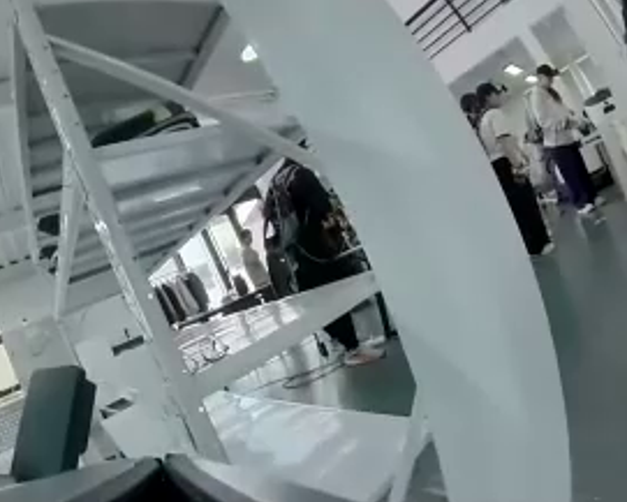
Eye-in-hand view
<question>Which of these two is further from the camera: the surface at column 366, row 42, the surface at column 151, row 54?</question>
<answer>Probably the surface at column 151, row 54.</answer>
<question>the depth at the surface at column 84, row 82?</question>
<answer>I'd estimate 83.3cm.</answer>
<question>Judge whether the surface at column 406, row 278 lies more than 150cm away from the camera. Write 1 for yes and 0 for no.</question>
<answer>0</answer>
